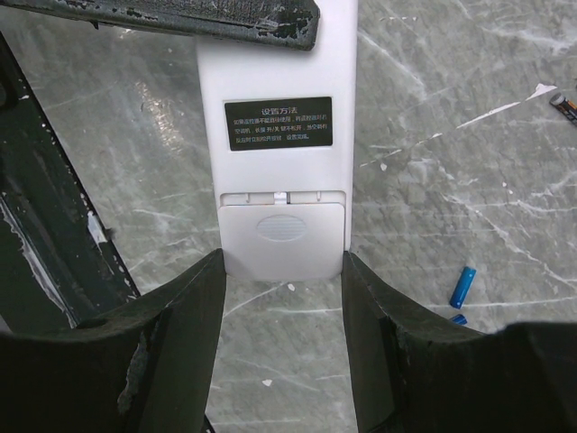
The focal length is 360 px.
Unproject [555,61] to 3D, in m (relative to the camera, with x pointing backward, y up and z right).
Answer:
(-0.319, 0.138, 0.237)

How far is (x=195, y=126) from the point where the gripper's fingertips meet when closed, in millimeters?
200

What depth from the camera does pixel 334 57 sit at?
115 mm

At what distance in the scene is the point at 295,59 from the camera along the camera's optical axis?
11.5cm

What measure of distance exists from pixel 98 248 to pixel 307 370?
235 mm

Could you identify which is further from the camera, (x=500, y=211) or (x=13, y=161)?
(x=500, y=211)

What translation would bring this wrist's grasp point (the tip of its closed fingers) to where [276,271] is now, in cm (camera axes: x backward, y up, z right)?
(0.5, -0.5, -0.2)

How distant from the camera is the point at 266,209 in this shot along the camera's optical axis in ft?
0.442

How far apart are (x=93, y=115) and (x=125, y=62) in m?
0.052

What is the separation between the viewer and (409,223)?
339 millimetres

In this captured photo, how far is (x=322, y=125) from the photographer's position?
12.3 cm

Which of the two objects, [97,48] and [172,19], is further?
[97,48]

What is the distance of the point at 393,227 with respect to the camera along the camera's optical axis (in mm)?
339

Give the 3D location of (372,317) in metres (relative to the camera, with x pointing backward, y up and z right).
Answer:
(-0.081, -0.023, 0.018)

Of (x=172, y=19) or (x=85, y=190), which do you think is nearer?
(x=172, y=19)

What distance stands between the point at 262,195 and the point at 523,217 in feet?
1.049

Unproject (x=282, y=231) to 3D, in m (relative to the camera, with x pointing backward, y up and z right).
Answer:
(-0.137, -0.007, -0.005)

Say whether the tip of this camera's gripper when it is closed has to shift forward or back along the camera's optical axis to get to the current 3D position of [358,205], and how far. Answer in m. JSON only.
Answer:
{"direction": "forward", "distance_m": 0.182}

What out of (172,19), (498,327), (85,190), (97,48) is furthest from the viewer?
(498,327)

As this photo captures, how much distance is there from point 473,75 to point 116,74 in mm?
309

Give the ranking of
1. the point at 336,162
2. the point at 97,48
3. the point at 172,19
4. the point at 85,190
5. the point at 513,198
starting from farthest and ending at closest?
the point at 513,198, the point at 85,190, the point at 97,48, the point at 336,162, the point at 172,19

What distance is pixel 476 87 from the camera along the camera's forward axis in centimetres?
31.8

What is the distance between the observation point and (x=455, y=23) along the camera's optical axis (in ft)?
1.001

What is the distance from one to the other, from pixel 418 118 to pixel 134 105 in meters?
0.249

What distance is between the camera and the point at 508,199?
34.3 cm

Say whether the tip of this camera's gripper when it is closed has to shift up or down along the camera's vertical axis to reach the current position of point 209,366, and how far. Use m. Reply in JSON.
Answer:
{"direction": "down", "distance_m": 0.030}
